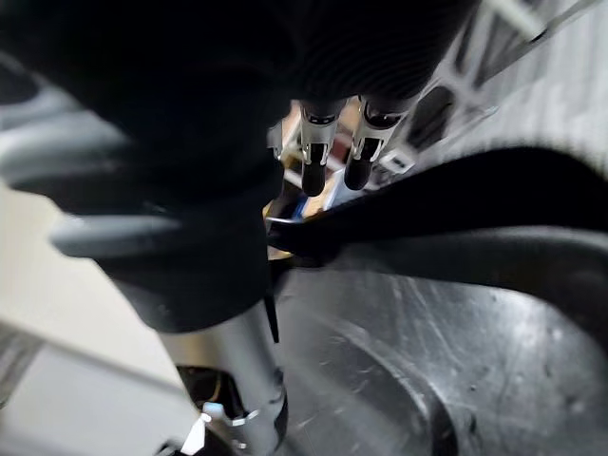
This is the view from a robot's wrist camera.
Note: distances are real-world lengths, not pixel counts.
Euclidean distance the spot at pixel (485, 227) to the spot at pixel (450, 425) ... 11 centimetres.
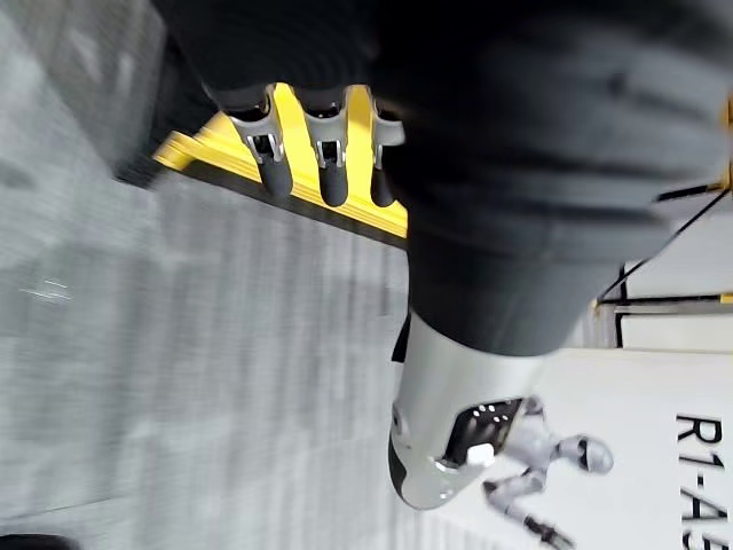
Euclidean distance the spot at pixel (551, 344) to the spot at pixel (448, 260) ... 3 centimetres.
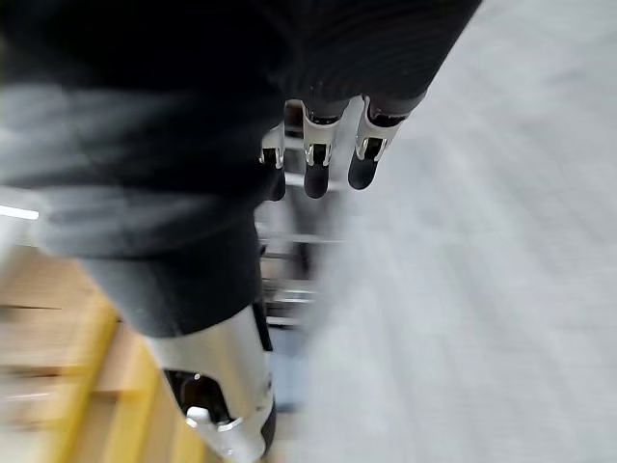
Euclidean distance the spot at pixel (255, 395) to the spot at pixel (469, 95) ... 101 centimetres.
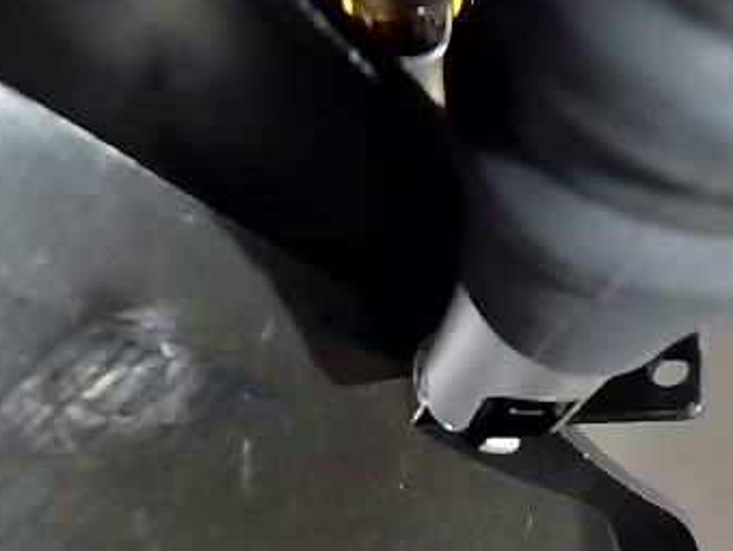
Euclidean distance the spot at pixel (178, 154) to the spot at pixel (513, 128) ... 5 centimetres.
